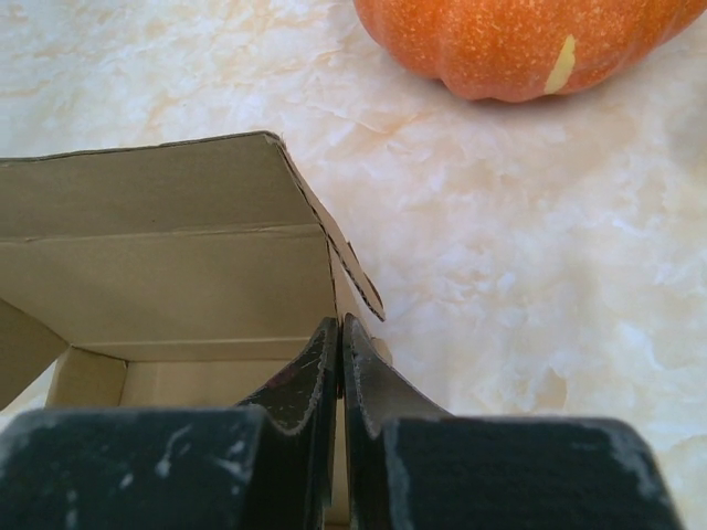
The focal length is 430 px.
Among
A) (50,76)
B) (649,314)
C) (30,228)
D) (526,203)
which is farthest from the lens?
(50,76)

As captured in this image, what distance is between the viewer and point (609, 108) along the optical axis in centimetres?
28.4

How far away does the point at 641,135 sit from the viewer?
27.2 cm

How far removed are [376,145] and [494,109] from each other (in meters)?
0.086

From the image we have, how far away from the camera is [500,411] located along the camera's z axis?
0.757ft

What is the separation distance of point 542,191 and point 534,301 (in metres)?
0.074

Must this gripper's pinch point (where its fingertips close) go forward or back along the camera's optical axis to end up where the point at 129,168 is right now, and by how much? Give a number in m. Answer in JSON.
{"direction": "back", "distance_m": 0.022}

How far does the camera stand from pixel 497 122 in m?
0.298

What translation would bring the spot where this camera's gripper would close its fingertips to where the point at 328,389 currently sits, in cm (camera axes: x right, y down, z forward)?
(-0.1, 0.4, -6.2)

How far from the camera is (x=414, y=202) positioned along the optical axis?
0.945 ft

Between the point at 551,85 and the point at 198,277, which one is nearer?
the point at 198,277

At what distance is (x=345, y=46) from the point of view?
0.354m

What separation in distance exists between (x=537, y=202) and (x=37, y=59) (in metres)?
0.502

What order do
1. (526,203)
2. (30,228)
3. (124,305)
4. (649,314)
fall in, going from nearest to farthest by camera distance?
(30,228), (124,305), (649,314), (526,203)

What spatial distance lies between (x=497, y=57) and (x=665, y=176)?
5.08 inches

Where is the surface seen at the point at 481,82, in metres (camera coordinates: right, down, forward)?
(0.075, -0.109, 0.251)

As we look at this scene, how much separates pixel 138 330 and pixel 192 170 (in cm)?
12.7

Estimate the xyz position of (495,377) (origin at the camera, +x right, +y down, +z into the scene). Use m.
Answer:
(0.078, 0.060, 0.238)

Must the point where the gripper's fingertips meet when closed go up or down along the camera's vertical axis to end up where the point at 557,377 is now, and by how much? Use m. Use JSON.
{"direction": "down", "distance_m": 0.038}

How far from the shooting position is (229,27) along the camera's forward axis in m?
0.394

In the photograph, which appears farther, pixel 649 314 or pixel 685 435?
pixel 649 314

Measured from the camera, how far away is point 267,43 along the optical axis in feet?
1.230

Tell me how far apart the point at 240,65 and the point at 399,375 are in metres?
0.358

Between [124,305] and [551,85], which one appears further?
[551,85]

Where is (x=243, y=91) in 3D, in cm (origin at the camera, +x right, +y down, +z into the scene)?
(-9.2, -14.8, 35.9)

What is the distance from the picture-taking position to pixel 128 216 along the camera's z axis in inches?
5.85

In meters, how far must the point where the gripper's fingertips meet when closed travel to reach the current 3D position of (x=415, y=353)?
0.114
